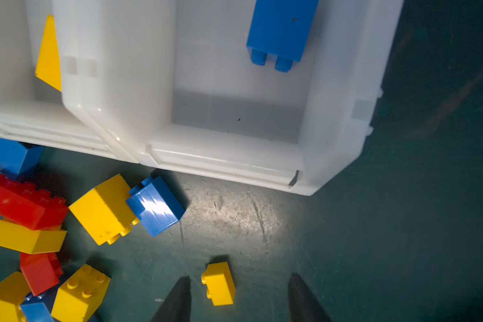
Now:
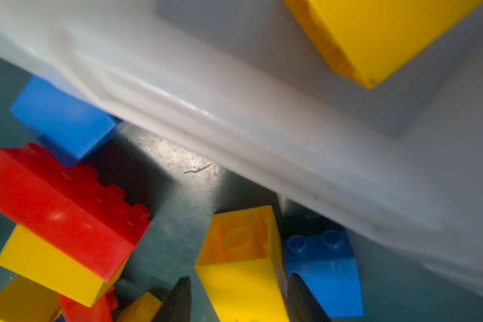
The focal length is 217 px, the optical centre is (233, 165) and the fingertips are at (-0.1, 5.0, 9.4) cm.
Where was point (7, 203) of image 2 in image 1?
out of view
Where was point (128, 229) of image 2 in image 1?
[43, 202]
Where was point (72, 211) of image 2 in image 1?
[12, 197]
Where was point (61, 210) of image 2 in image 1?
[7, 197]
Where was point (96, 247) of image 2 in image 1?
[25, 212]
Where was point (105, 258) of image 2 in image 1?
[30, 217]
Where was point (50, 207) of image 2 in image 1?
[2, 197]
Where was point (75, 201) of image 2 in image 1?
[14, 192]
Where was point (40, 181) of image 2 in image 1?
out of view
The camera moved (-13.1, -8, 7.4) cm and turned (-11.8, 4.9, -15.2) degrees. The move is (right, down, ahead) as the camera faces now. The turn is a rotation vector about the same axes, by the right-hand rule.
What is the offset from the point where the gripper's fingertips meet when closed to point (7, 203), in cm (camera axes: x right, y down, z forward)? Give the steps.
In image 1: out of view, so can't triangulate
Estimated depth ≈ 8.6 cm
Right of the camera = (x - centre x) × depth / focal length = (7 - 233) × 8.6 / 217 = -9.0 cm
Down from the camera = (y - centre y) × depth / focal length = (203 - 165) × 8.6 / 217 = 1.5 cm
From the fingertips = (right, down, depth) - fingertips = (-9.0, 1.5, 8.6) - (-0.1, 5.0, 9.4) = (-8.9, -3.5, -0.8) cm
Between the fingers? no
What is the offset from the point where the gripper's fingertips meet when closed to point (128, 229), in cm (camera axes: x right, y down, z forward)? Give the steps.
In image 1: (43, 202)
Lens distortion: small
Without the rotation = (43, 202) rotated by (11.8, -4.9, 15.2) degrees = (8, 100)
Parallax in y = 100 - 229 = -129 px
Pixels from centre = 100 - 165 = -65 px
Depth = (focal length × move down - pixels from centre × move ahead) / parallax = (217 × (-8) - (-65) × 7.4) / (-129) = (-1736 - (-481)) / (-129) = -1255 / (-129) = 9.7 cm
Right of the camera ≈ -4.8 cm
Down from the camera ≈ 2.7 cm
From the fingertips = (right, down, depth) - fingertips = (-4.8, 2.7, 9.7) - (-0.1, 5.0, 9.4) = (-4.7, -2.3, 0.3) cm
Between the fingers? no
